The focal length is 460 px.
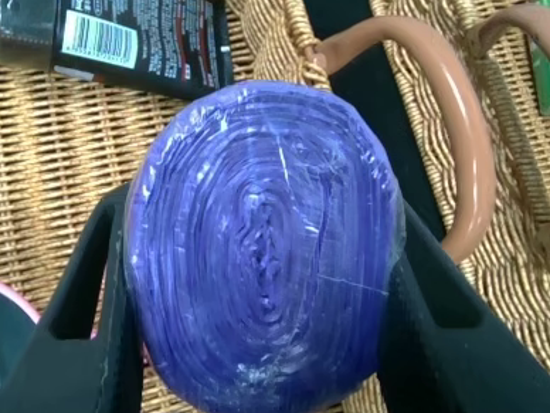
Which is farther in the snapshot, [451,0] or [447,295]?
[451,0]

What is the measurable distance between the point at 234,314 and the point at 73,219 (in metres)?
0.175

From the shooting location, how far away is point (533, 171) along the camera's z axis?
9.65 inches

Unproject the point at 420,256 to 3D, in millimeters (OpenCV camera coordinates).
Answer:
(29, 10, 97)

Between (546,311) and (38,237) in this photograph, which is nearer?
(38,237)

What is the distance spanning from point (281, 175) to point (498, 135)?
0.686 feet

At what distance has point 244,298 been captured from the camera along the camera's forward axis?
8.4cm

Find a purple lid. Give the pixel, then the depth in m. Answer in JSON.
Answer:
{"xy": [258, 244], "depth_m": 0.084}

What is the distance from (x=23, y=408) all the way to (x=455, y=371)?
0.064m

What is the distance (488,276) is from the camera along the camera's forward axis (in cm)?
27.7

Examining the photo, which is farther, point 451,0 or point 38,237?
point 451,0

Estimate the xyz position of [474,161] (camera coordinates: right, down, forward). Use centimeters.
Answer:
(6.6, -1.5, 16.5)

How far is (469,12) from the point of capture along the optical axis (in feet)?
0.853

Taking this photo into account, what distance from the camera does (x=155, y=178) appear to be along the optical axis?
0.083 meters

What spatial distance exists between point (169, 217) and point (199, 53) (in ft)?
0.658

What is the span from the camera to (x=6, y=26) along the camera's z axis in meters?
0.196

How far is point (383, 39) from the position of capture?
19.0cm

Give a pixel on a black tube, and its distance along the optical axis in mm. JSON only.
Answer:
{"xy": [115, 29], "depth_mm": 222}

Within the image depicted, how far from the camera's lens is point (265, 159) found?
0.085m
